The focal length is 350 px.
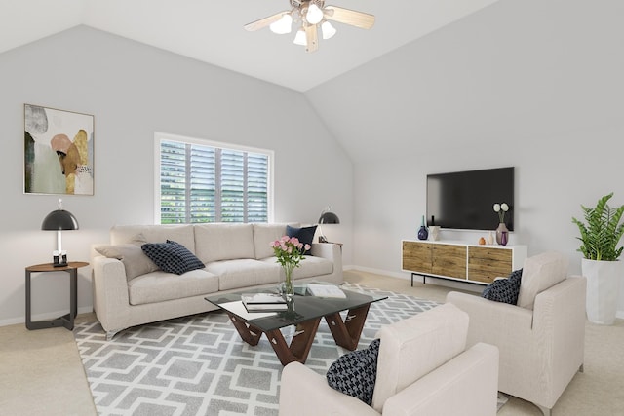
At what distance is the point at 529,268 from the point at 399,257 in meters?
3.85

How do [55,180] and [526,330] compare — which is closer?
[526,330]

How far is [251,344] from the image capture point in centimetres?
293

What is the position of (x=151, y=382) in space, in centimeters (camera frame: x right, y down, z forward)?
(-107, 116, 232)

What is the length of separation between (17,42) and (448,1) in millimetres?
4141

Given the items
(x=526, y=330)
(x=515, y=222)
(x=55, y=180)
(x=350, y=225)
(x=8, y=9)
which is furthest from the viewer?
(x=350, y=225)

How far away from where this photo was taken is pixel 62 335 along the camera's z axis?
3176 mm

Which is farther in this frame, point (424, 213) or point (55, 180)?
point (424, 213)

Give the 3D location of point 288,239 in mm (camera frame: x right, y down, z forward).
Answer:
(-193, 252, 2807)

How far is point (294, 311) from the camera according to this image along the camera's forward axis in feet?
8.35

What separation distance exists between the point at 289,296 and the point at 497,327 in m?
1.50

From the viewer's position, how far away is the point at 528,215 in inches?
175

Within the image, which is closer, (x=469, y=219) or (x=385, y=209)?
(x=469, y=219)

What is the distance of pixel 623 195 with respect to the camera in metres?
3.72

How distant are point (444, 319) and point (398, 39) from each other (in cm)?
372

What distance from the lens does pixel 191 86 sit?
15.4ft

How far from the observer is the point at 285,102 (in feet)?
18.8

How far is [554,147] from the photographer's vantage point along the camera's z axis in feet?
13.9

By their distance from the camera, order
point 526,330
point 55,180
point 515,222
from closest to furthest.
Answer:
point 526,330 → point 55,180 → point 515,222

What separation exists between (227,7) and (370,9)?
137 centimetres

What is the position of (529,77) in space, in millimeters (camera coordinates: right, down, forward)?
(2378, -1426, 3797)

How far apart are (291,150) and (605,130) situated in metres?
4.10

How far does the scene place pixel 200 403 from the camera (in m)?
2.08
